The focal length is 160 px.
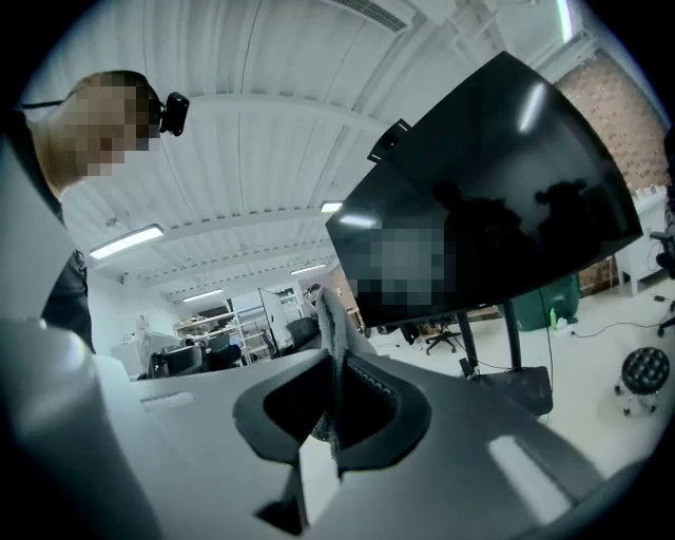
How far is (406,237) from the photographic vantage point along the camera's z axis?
0.61m

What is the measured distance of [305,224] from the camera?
3159mm

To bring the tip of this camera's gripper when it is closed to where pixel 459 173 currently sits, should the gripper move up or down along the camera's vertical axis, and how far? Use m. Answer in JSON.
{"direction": "up", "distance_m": 0.374}

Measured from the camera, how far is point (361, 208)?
766mm

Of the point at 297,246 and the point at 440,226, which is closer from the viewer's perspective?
the point at 440,226

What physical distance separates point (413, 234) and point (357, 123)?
1.62 meters

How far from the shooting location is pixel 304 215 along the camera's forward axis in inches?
107.63

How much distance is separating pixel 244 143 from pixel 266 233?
1.87 m

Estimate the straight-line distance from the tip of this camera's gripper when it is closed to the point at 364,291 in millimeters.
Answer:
771

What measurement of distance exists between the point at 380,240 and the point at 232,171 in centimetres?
187.6

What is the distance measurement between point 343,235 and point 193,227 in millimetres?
2409

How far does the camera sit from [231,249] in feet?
9.63

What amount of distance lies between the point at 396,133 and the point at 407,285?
2.399 feet

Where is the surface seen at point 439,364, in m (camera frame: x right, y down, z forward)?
(1.251, 1.159, 1.630)

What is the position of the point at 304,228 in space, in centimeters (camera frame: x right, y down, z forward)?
(-73.5, -92.1, 330.9)

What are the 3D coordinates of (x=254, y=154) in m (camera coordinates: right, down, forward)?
(-0.915, -1.276, 1.395)

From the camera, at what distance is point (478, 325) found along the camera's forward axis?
1.99 meters

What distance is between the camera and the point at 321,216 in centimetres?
294.9

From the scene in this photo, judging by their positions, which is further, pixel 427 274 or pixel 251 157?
pixel 251 157

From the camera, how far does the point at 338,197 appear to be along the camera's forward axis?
2.73 meters

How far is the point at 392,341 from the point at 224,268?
4036 mm

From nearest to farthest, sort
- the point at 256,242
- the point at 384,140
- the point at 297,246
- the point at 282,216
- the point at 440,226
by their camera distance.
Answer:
the point at 440,226, the point at 384,140, the point at 282,216, the point at 256,242, the point at 297,246

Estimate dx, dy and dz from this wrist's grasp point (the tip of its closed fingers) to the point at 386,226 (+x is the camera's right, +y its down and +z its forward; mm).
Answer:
(218, -252, 568)

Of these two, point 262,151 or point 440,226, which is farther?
point 262,151

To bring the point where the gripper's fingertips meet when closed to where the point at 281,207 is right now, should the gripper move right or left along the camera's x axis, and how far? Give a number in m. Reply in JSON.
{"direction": "left", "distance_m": 0.931}

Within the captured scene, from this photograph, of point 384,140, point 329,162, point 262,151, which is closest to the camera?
point 384,140

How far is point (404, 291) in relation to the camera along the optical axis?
0.66m
